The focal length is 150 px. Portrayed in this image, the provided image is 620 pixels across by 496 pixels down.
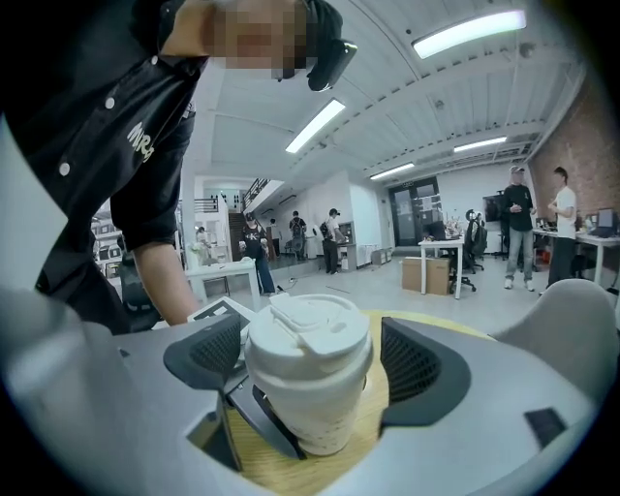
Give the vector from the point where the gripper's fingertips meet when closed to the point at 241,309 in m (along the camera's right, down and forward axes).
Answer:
(-0.081, 0.035, 0.073)

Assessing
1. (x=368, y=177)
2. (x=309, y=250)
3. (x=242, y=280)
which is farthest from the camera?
(x=309, y=250)

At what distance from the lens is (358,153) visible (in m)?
3.144

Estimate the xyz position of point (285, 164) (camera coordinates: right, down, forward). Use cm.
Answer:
(-55.5, -204.1, 344.7)

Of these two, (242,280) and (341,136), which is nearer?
(341,136)

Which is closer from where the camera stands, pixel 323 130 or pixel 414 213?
pixel 323 130

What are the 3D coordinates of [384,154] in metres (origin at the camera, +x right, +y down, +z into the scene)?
(1.970, -2.298, 3.158)

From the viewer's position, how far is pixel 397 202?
4.816m

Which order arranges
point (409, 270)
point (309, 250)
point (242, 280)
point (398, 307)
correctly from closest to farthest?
point (398, 307) < point (409, 270) < point (242, 280) < point (309, 250)

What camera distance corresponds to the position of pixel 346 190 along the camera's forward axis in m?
3.868

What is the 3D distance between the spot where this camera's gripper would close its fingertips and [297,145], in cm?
263.3

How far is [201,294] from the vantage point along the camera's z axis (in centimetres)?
232.7

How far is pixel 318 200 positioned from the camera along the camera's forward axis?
471.3 cm

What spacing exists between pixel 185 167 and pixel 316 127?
285.8 cm

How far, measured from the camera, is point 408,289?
2.107m

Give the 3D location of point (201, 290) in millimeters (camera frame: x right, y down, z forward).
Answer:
(-1958, 858, 2328)

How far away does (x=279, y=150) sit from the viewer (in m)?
2.811

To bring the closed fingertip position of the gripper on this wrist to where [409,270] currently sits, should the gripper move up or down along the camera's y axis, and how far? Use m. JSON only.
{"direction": "down", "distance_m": 0.376}

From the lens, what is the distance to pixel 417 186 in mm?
4177

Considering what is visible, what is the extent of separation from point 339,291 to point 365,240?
2135 mm

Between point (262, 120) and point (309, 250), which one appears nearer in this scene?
point (262, 120)

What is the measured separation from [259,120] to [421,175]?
4759mm

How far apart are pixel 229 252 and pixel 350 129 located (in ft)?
17.722

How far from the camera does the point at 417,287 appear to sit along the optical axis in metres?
1.977

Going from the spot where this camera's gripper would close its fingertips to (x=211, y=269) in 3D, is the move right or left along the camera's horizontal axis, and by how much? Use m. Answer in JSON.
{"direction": "left", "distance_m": 1.085}

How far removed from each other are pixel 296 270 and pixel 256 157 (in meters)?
2.958

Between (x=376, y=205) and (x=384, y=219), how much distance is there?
635mm
